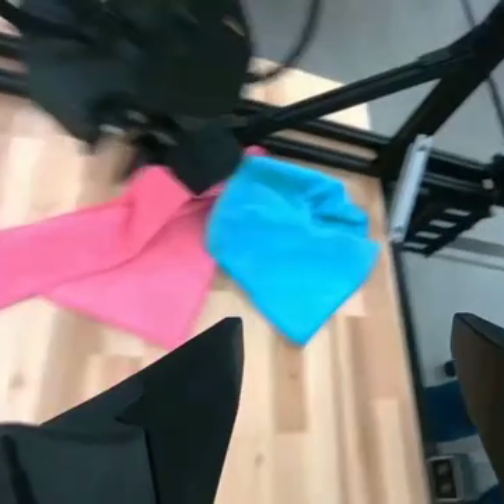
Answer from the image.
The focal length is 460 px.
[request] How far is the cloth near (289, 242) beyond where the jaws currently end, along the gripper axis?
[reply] about 0.419 m
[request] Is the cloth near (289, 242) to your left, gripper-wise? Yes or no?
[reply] yes
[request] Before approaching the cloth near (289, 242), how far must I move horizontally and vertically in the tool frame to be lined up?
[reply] 0.029 m left; 0.113 m down
